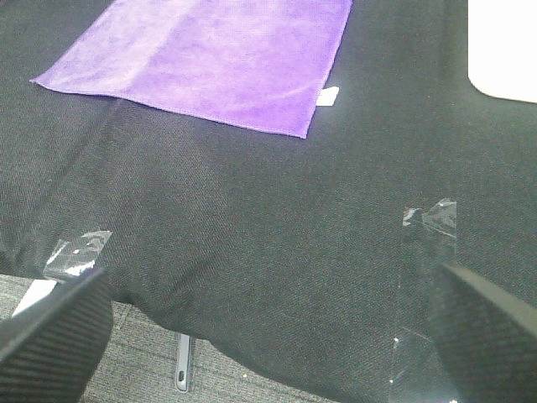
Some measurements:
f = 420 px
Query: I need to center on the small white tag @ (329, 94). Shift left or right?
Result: Hmm, right.
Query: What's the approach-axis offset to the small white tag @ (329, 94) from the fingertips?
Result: 0.368 m along the approach axis.
